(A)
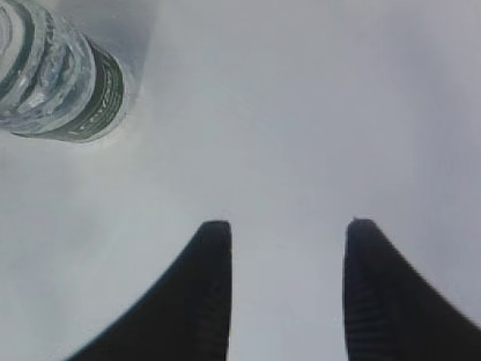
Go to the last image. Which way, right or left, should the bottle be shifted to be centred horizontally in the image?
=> right
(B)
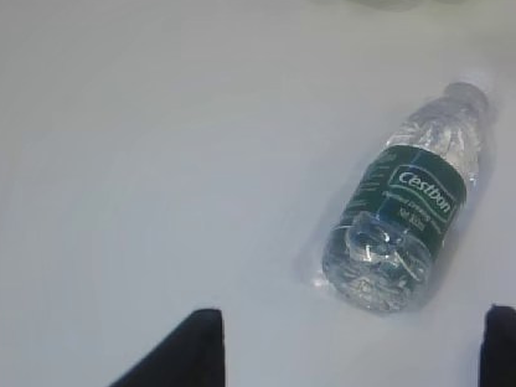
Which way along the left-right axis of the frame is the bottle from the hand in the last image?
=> right
